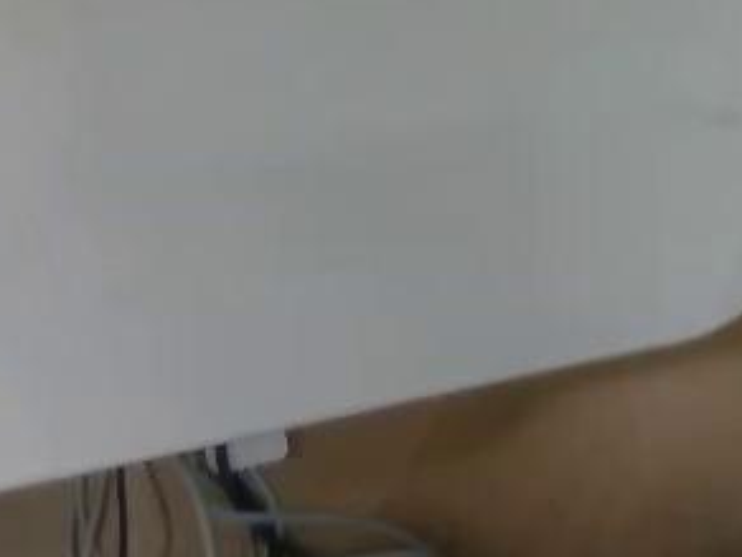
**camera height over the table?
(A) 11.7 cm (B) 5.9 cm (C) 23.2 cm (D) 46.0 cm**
(D) 46.0 cm

